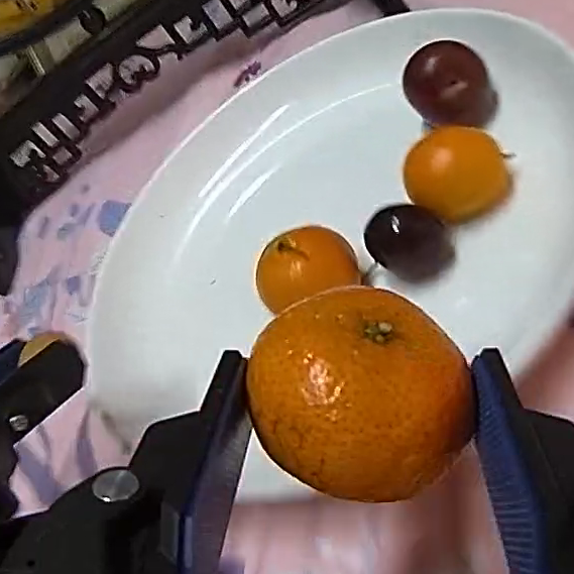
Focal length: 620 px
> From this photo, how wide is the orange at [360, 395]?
0.042 m
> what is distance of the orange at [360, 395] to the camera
0.101 m
